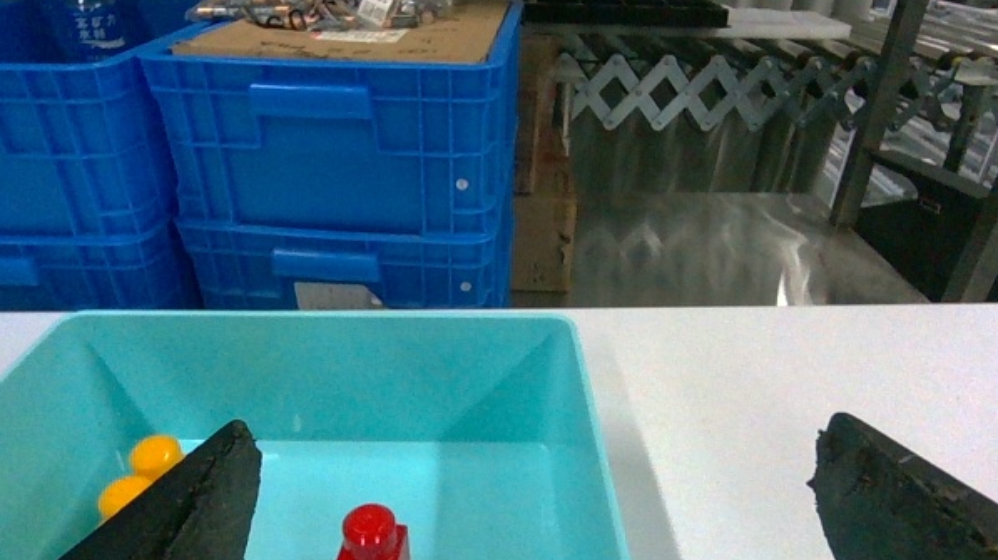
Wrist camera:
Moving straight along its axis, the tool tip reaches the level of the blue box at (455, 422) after 264 mm.
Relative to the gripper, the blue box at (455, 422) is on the left.
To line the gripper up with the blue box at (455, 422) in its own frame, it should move 28 mm left and 230 mm down.
